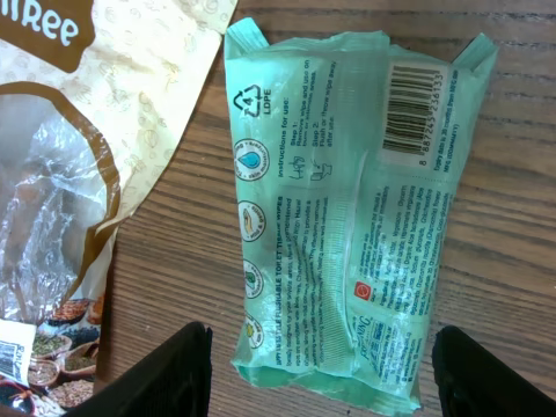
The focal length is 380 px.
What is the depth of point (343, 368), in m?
0.13
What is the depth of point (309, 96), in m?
0.10
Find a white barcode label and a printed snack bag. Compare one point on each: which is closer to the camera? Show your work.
White barcode label: pixel (417, 79), depth ≈ 10.2 cm
Printed snack bag: pixel (87, 68), depth ≈ 13.6 cm
Depths: 10.2 < 13.6
Answer: white barcode label
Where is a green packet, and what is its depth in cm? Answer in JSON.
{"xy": [355, 109], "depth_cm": 10.5}
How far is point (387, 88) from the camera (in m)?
0.10
